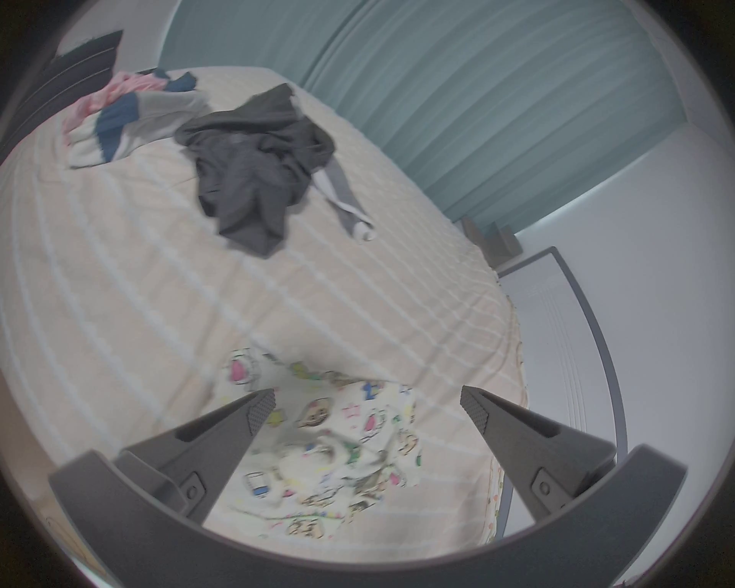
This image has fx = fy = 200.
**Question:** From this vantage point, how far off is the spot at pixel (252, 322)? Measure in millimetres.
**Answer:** The spot at pixel (252, 322) sits about 252 millimetres away.

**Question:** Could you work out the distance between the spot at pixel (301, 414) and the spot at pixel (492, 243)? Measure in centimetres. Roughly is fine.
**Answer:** Just about 162 centimetres.

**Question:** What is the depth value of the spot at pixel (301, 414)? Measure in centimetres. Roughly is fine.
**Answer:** Maybe 21 centimetres.

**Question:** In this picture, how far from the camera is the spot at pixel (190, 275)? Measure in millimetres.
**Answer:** 219 millimetres.

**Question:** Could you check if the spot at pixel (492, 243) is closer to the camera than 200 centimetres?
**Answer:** Yes.

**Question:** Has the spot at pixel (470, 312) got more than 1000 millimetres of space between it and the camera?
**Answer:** No.

